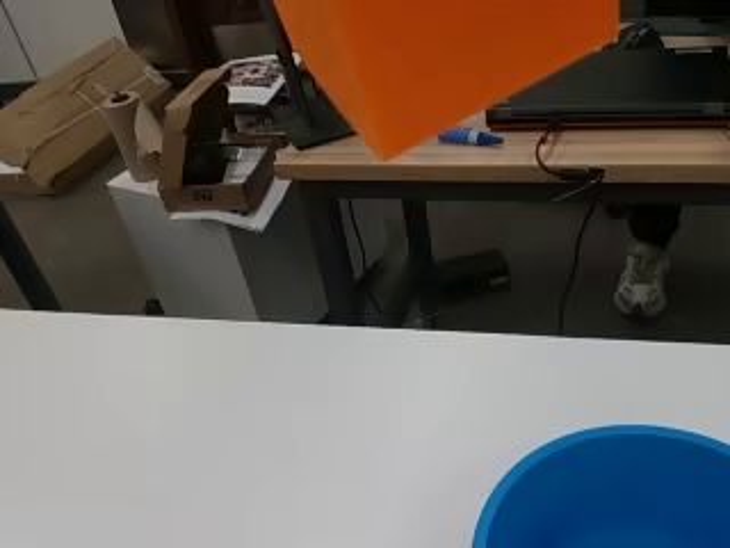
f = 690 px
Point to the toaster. not found
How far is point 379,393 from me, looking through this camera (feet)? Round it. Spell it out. two feet
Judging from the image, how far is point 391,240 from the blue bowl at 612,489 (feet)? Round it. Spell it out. six feet
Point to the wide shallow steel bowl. wide shallow steel bowl not found
